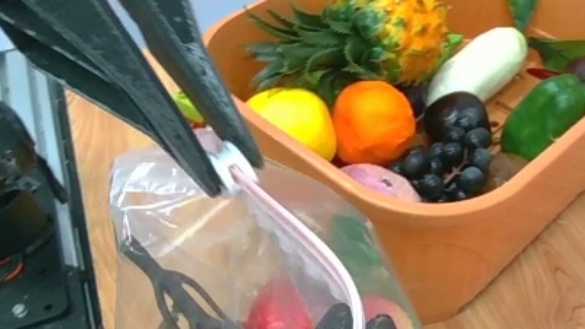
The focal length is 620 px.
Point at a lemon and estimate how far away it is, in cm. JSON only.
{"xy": [291, 109], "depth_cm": 46.6}
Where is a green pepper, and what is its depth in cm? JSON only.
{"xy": [561, 99], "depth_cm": 52.7}
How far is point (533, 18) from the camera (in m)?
0.655
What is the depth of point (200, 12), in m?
0.790
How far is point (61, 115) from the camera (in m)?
0.669
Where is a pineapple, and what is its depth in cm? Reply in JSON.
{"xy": [377, 36], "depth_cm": 49.2}
